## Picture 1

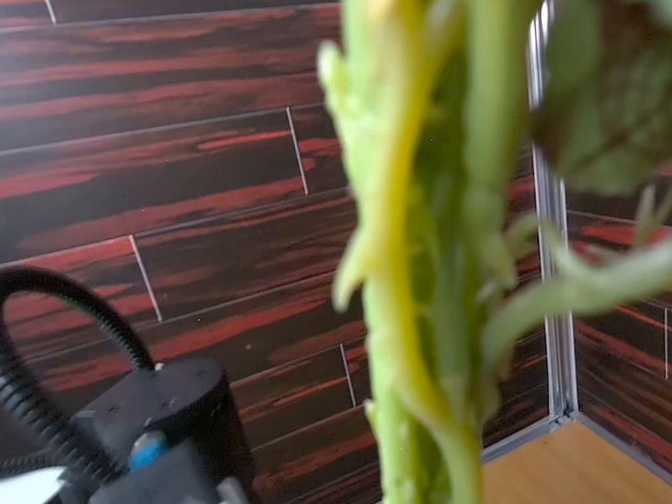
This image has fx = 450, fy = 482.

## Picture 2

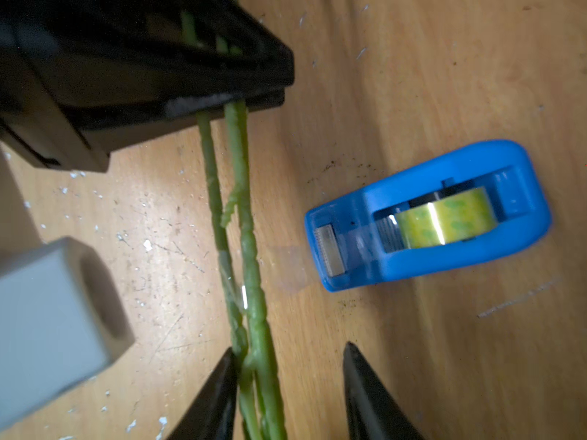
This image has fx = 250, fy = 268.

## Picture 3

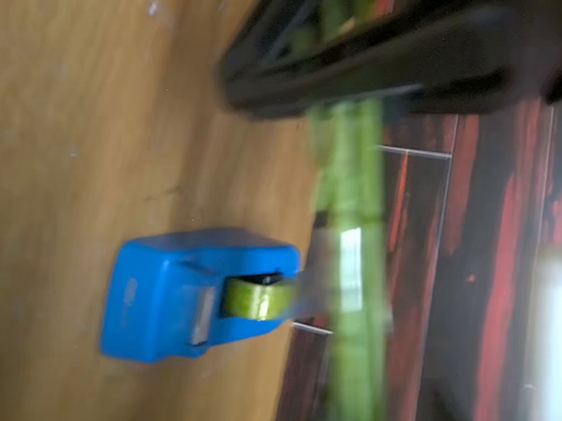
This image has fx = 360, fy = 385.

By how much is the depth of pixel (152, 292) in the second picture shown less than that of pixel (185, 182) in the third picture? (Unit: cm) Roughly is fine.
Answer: 5 cm
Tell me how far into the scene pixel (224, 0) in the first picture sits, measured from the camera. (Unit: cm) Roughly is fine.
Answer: 61 cm
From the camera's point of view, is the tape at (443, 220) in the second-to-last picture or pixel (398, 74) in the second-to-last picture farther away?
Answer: pixel (398, 74) in the second-to-last picture
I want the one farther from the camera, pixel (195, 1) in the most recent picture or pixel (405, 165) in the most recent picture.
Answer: pixel (405, 165) in the most recent picture
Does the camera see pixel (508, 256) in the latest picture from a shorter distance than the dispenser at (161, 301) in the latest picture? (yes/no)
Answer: no
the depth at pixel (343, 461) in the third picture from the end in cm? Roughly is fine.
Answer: 76 cm
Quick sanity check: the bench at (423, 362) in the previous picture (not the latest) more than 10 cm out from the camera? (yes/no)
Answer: yes
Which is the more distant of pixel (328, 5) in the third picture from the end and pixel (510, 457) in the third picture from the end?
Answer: pixel (510, 457) in the third picture from the end
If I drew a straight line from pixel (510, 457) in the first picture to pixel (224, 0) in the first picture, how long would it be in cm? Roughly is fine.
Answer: 79 cm
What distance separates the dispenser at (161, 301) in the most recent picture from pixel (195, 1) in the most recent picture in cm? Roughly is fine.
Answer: 15 cm
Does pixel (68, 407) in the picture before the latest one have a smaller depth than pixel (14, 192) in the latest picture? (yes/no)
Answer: no
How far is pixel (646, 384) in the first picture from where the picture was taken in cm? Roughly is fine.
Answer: 62 cm
